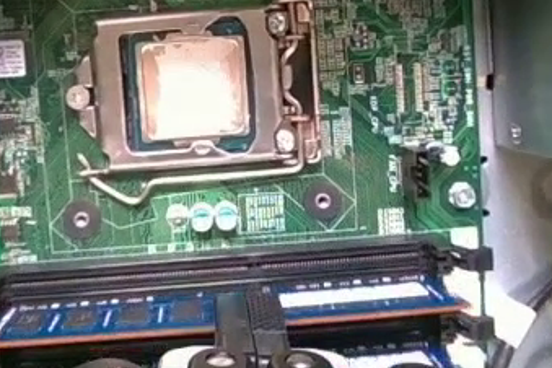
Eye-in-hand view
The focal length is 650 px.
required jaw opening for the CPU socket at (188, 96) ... 51 millimetres
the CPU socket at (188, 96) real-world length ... 73 millimetres
